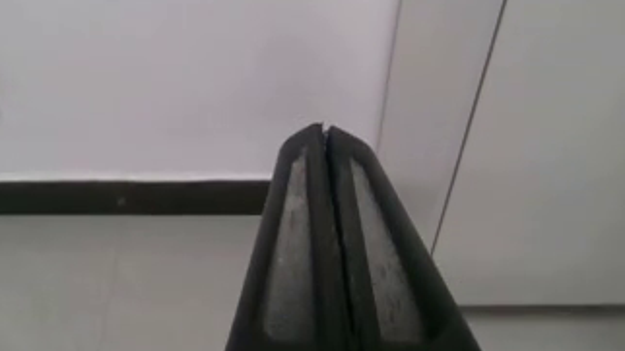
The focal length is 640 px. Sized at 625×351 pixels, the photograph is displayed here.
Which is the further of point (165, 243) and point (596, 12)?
point (165, 243)

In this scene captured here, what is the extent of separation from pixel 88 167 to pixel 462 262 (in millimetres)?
502

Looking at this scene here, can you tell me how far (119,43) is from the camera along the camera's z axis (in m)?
0.722

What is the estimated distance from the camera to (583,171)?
0.564 meters

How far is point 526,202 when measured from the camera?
586mm

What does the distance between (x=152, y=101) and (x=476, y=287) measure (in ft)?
1.436

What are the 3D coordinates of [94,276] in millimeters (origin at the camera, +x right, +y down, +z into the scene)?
(-291, 133, 821)

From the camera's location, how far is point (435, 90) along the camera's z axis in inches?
22.56

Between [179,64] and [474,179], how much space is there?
1.242 ft

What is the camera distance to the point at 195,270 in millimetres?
839

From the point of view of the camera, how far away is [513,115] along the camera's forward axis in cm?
50.8

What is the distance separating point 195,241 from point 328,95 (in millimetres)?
275

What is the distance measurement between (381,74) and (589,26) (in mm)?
335

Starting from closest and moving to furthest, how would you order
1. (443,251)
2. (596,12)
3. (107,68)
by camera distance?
(596,12) < (443,251) < (107,68)

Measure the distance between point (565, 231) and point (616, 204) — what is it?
51mm

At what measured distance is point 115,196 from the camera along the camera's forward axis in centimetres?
86.3

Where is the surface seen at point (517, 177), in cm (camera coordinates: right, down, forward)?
(17.4, 0.1, 55.9)

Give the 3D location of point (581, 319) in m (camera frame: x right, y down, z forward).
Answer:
(0.333, 0.179, 0.814)

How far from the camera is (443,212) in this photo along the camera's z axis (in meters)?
0.582

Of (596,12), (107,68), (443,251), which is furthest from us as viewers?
(107,68)

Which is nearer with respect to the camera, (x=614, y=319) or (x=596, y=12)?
(x=596, y=12)

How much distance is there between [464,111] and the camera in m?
0.506
